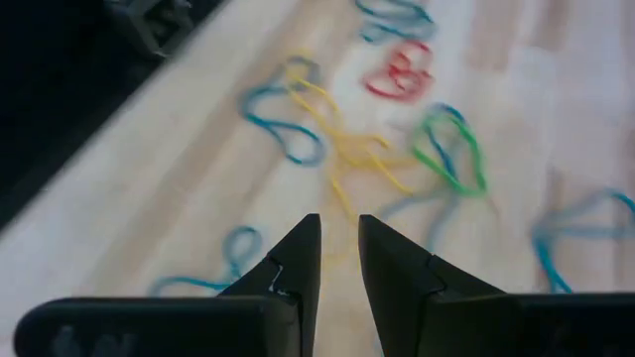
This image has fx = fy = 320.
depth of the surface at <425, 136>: 24 cm
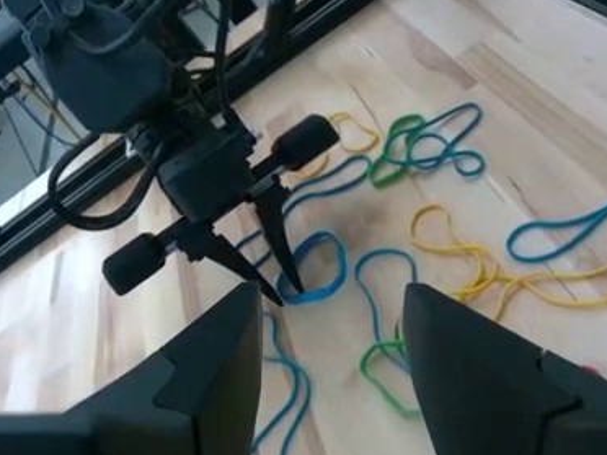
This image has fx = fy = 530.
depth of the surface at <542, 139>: 36 cm
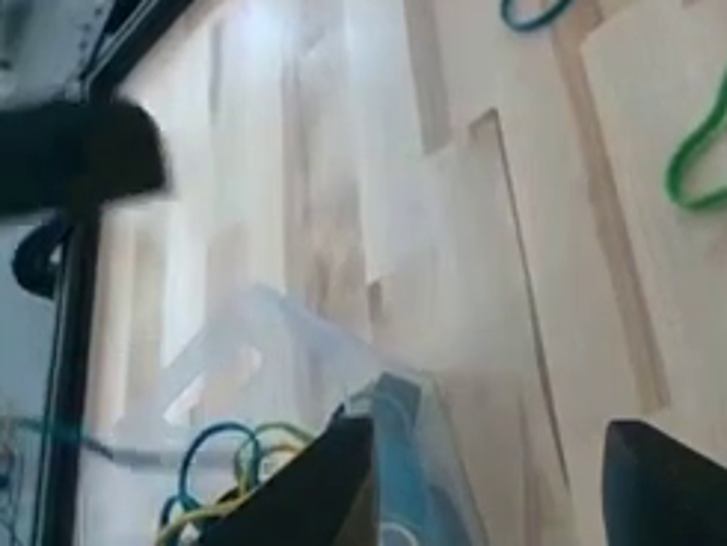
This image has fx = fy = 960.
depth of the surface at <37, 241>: 71 cm
